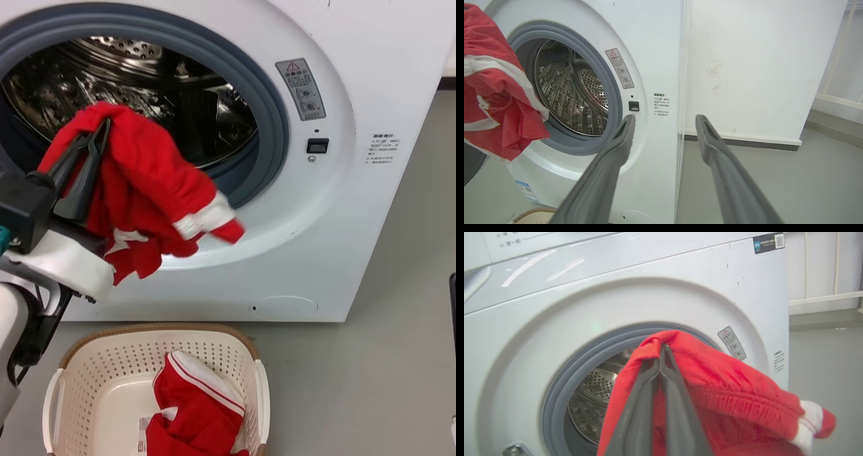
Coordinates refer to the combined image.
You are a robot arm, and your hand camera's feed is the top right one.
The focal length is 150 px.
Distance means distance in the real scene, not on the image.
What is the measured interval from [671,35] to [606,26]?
125 millimetres

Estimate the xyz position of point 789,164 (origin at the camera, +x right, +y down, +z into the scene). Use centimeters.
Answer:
(69.5, 29.2, 81.2)

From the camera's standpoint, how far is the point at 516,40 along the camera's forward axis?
1.087 ft

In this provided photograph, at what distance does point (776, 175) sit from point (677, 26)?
0.874 metres

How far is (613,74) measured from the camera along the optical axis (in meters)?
0.320

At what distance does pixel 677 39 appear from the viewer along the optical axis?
0.251 m

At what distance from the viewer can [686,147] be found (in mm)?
974

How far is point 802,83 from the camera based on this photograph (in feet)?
2.503

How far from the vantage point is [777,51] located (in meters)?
0.729

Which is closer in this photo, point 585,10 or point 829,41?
point 585,10

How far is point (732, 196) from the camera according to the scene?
6.3 cm

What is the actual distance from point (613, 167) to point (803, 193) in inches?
36.59

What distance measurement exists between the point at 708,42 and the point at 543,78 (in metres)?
0.764

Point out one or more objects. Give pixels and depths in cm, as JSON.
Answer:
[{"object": "white wall", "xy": [760, 62], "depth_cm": 76.3}]

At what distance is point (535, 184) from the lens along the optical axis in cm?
53.5

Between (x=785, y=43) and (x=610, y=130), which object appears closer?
(x=610, y=130)

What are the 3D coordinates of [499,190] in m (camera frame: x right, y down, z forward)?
(-0.771, 0.380, 0.681)
